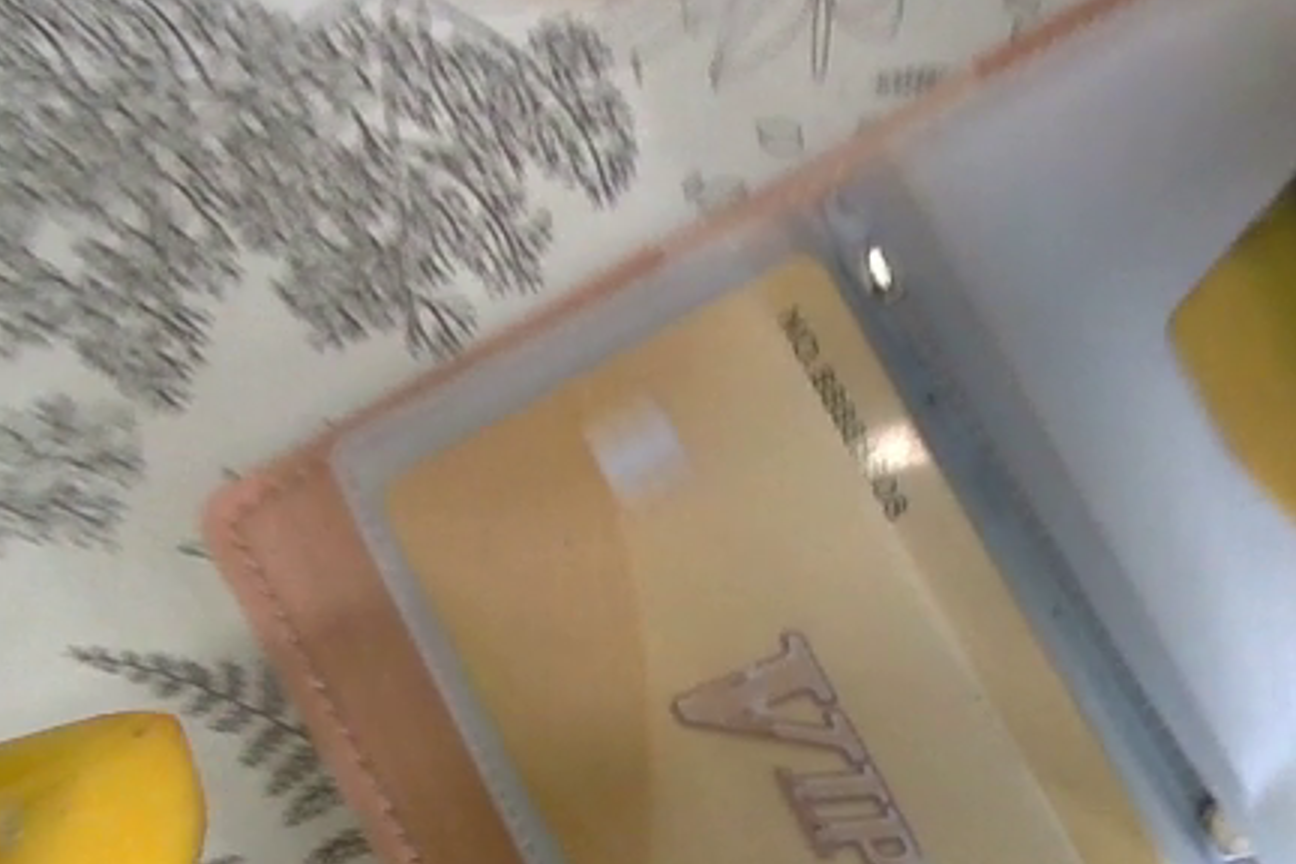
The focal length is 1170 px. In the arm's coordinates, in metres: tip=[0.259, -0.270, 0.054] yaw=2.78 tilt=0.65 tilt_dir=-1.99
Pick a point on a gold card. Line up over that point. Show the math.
Gold card: pixel (841, 817)
Going straight down, the gripper lands at: (763, 715)
Gap right in the image ≈ 0.007 m
Gap up in the image ≈ -0.011 m
Image right, in the arm's axes = (cos(yaw), sin(yaw)) = (cos(2.78), sin(2.78)) = (-0.935, 0.354)
Image up, in the arm's axes = (-sin(yaw), cos(yaw)) = (-0.354, -0.935)
Move = gap right × image right + gap up × image up = 0.007 × (-0.935, 0.354) + (-0.011) × (-0.354, -0.935) = (-0.003, 0.013) m
Goal = tip + move = (0.259, -0.270) + (-0.003, 0.013) = (0.256, -0.257) m
Length of the move = √((-0.003)² + 0.013²) = 0.013 m
Lined up before moving (within 0.02 m)? 0.013 < 0.02, so yes
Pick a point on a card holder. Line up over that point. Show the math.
Card holder: pixel (808, 646)
Going straight down, the gripper lands at: (763, 715)
Gap right in the image ≈ 0.004 m
Gap up in the image ≈ 0.006 m
Image right, in the arm's axes = (cos(yaw), sin(yaw)) = (cos(2.78), sin(2.78)) = (-0.935, 0.354)
Image up, in the arm's axes = (-sin(yaw), cos(yaw)) = (-0.354, -0.935)
Move = gap right × image right + gap up × image up = 0.004 × (-0.935, 0.354) + 0.006 × (-0.354, -0.935) = (-0.006, -0.004) m
Goal = tip + move = (0.259, -0.270) + (-0.006, -0.004) = (0.253, -0.274) m
Length of the move = √((-0.006)² + (-0.004)²) = 0.007 m
Lined up before moving (within 0.02 m)? 0.007 < 0.02, so yes
